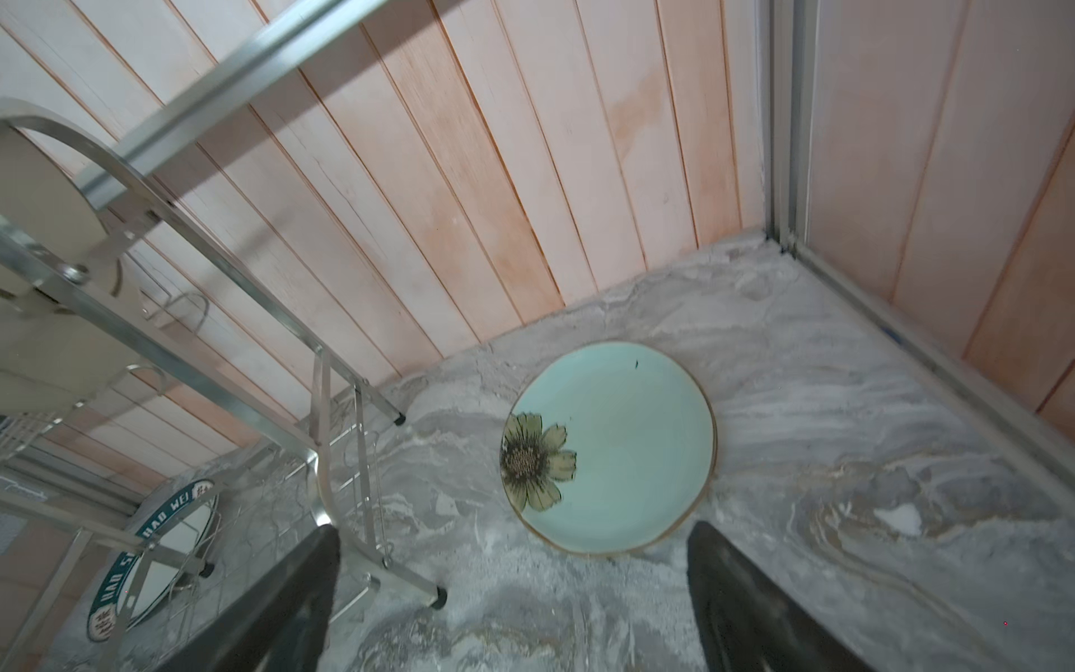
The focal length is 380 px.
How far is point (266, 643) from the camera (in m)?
0.067
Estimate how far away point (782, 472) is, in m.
0.285
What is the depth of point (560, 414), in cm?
40.7
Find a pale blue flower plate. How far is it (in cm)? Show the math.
Pixel: (617, 448)
Edge pixels: (529, 529), (686, 372)
Span in pixels = √((686 − 529)² + (529 − 372)²) = 222 px
True span ≈ 19.9 cm
Distance = focal length × true span / span in pixels = 380 × 19.9 / 222 = 34.1 cm
